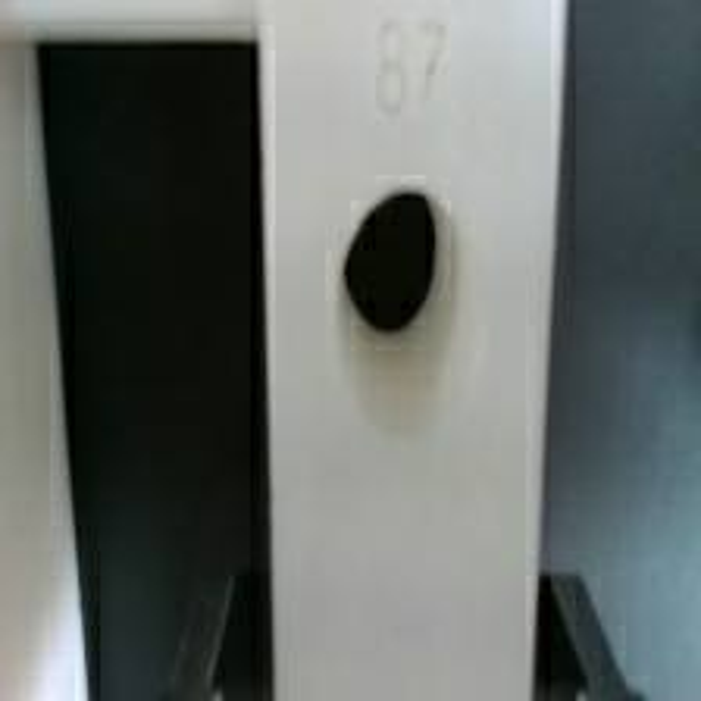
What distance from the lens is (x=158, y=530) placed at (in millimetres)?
91

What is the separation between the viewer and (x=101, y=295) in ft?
0.28

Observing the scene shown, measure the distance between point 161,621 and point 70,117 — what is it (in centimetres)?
5.1

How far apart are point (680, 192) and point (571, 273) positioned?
0.061ft

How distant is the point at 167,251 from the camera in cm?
8.5

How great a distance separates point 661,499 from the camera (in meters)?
0.09

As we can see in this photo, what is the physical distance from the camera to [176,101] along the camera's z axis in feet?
0.27

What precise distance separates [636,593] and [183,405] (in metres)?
0.09

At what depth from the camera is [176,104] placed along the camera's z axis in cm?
8.2

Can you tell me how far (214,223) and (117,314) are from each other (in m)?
0.02

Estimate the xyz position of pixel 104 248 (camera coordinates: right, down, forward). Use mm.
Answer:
(-43, -9, 86)

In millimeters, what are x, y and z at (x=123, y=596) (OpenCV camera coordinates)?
(-42, 25, 90)

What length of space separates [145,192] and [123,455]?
2.7cm

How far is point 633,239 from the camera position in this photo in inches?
3.26

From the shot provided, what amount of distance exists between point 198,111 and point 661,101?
0.07m

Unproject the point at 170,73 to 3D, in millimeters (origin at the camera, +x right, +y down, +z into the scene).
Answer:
(-30, -25, 81)

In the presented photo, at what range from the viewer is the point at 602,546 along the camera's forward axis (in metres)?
0.09

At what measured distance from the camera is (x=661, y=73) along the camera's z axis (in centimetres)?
7.9
